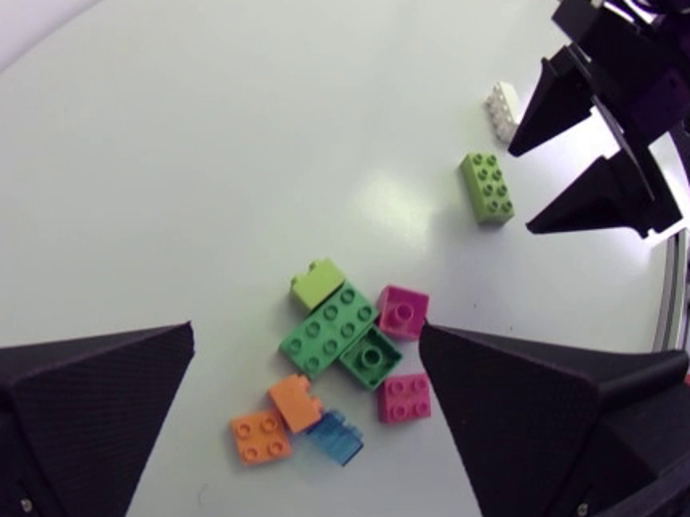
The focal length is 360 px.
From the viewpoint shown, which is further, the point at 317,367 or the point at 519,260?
the point at 519,260

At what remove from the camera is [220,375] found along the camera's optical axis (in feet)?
0.745

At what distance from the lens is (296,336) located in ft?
0.737

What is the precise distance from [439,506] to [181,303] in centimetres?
24.3

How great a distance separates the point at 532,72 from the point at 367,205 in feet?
1.159

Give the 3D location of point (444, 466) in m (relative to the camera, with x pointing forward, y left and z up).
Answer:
(0.229, -0.076, -0.152)

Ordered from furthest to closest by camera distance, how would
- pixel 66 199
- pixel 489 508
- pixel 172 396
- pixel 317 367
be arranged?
pixel 66 199
pixel 317 367
pixel 172 396
pixel 489 508

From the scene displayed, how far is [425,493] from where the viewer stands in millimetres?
220

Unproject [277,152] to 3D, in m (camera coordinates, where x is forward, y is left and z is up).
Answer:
(0.294, 0.056, 0.089)

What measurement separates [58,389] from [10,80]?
51.1 cm

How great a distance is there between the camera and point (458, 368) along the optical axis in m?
0.095

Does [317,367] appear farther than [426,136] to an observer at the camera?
No

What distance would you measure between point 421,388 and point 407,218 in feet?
0.442

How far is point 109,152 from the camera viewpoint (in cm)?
26.8

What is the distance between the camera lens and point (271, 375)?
9.19 inches

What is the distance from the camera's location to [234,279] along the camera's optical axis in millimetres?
251

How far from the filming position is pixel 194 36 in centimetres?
33.6

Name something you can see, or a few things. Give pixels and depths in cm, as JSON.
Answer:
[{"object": "lime brick", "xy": [485, 186], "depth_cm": 29.2}]
